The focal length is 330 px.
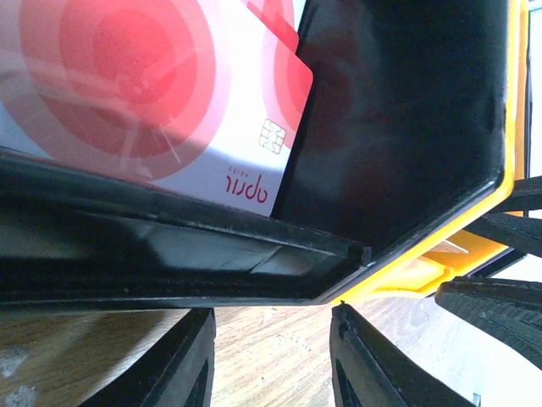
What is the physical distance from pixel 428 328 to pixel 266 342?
0.863 ft

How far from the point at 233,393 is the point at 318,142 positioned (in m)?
0.10

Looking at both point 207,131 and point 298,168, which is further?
point 298,168

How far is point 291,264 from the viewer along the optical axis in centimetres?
8.0

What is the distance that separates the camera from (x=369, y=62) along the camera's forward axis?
105mm

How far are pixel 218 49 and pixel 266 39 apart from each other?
0.73 inches

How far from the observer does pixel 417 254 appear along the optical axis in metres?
0.10

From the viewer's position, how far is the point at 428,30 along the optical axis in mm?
96

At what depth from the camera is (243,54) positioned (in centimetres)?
9.3

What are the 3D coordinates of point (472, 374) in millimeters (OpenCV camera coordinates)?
(354, 291, 572)

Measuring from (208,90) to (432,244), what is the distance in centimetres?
7.7

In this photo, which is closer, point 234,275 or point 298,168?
point 234,275

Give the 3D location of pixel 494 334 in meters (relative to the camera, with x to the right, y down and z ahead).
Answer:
(0.082, 0.047, 0.120)

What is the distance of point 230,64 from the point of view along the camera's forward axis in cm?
9.0

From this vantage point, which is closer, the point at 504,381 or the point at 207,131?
the point at 207,131

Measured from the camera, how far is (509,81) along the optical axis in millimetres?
85

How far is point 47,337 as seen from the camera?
0.248ft

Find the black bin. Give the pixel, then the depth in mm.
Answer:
[169,254], 56 mm
